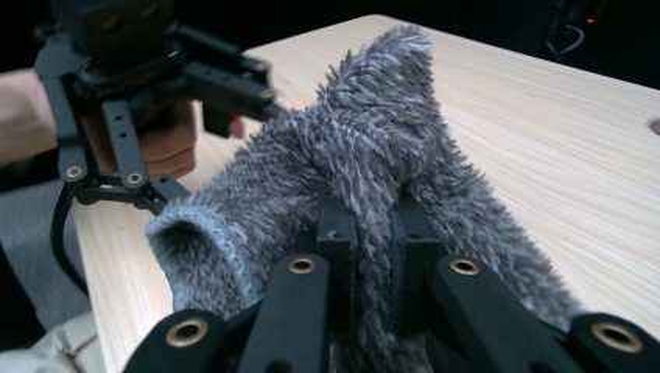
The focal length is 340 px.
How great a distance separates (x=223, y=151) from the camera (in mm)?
363

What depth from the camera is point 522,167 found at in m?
0.311

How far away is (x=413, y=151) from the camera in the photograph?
0.288ft

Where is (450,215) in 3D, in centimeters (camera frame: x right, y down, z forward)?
(3.5, 0.9, 9.9)

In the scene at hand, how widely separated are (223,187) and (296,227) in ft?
0.079

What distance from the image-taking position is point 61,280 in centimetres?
109.0

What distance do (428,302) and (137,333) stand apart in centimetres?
21.5

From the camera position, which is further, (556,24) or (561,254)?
(556,24)

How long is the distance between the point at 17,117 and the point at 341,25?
0.564 meters

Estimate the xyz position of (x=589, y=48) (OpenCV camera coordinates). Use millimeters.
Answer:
(1204, -638, 1557)

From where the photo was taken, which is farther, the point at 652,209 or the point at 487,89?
the point at 487,89

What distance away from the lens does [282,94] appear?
459mm

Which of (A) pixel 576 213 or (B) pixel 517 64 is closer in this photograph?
(A) pixel 576 213

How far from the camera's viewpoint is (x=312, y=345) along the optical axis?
5.0cm

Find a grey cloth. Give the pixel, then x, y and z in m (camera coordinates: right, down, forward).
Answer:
(374, 148), at (0.011, -0.010, 0.086)

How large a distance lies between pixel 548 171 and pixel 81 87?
1.154ft

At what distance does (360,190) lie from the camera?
87 mm

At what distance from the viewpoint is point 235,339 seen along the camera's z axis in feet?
0.208
